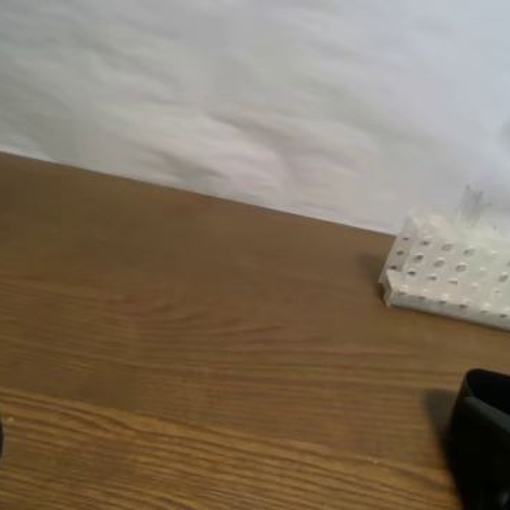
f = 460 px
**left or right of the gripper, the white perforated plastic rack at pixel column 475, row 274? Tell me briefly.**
Looks like right.

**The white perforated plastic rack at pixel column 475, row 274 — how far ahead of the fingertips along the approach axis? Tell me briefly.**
Around 34.4 cm forward.

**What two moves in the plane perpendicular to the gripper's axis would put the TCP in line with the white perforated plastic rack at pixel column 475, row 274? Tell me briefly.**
Move 23.2 cm right and 14.6 cm down.

